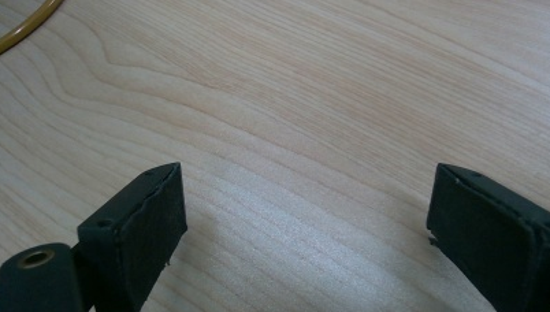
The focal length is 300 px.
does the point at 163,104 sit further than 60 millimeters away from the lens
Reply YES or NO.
YES
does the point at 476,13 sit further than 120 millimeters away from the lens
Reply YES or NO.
YES
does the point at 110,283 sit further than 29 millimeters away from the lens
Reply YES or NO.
YES
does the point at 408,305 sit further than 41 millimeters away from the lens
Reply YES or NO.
YES
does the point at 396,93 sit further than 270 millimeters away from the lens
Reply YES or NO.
NO
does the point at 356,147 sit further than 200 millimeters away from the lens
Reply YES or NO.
NO
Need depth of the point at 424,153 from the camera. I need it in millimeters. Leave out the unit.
119
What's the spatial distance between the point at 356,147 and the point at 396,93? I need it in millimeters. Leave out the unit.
34
